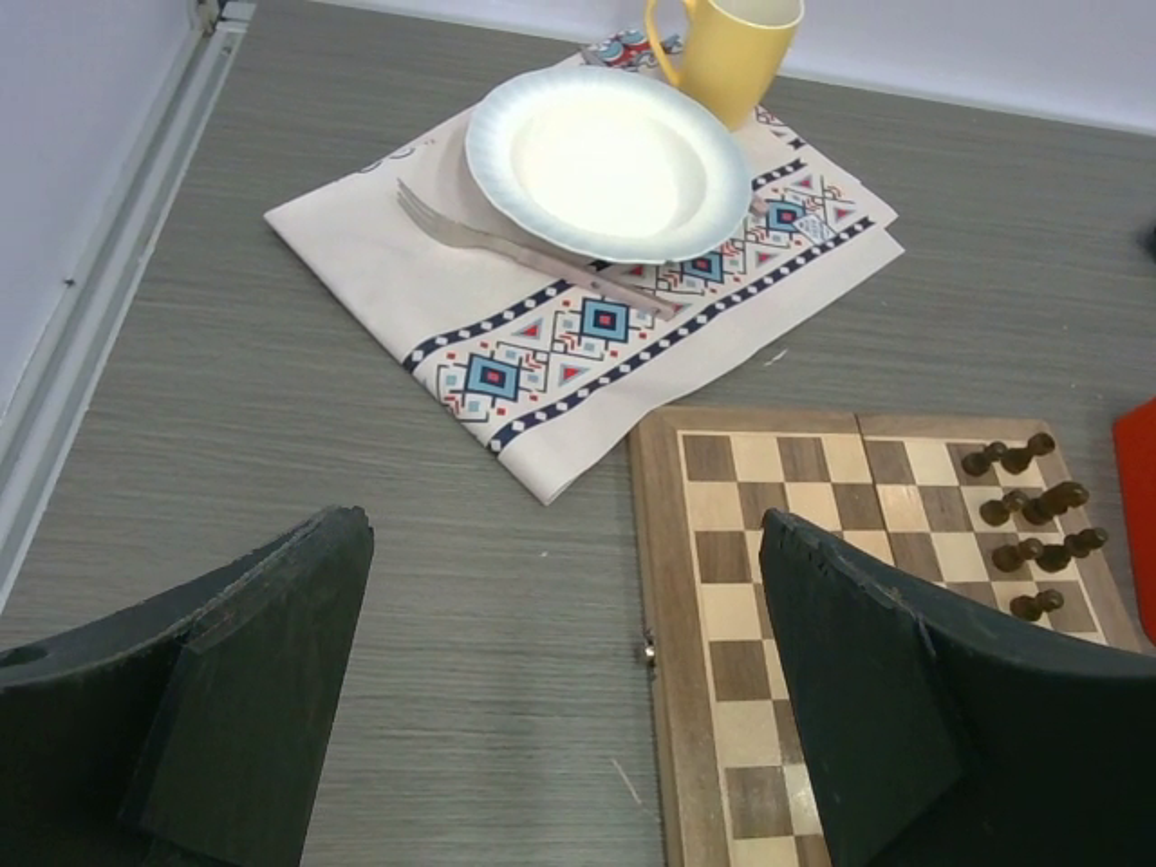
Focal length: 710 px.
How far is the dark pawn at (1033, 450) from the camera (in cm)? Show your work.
True size ≈ 3.3 cm
Endpoints: (1003, 468), (1053, 439)
Apparent size = √((1053 − 1003)² + (468 − 439)²) = 58 px
Distance from the camera = focal length × true size ÷ apparent size = 710 × 3.3 ÷ 58 = 40.4 cm
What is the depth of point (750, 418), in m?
0.44
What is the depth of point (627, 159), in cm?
54.1
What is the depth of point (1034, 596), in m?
0.40
